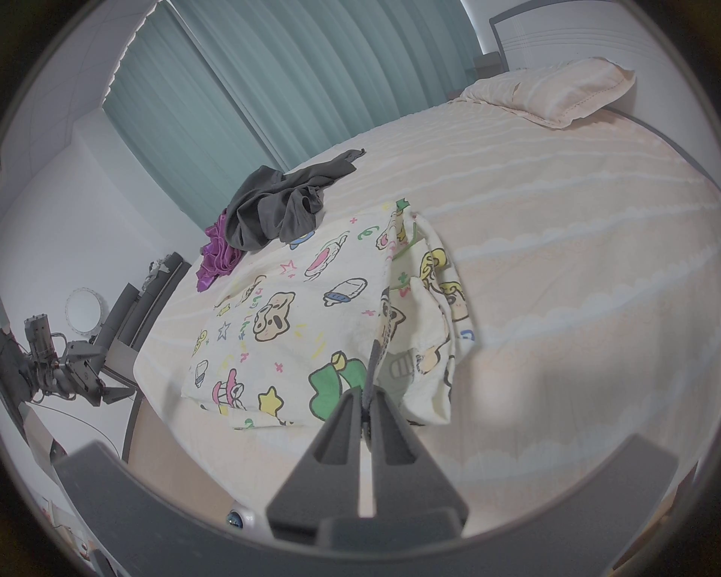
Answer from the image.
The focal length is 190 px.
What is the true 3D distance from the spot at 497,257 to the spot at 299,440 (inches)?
Around 8.1 inches.
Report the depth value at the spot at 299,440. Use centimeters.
Maybe 11.5 centimeters.
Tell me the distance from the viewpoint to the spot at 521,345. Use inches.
3.7 inches or so.
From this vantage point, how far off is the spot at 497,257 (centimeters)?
Roughly 13.6 centimeters from the viewpoint.
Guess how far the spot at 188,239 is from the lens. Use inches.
It's about 73.8 inches away.
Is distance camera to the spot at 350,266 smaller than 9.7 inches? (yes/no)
Yes
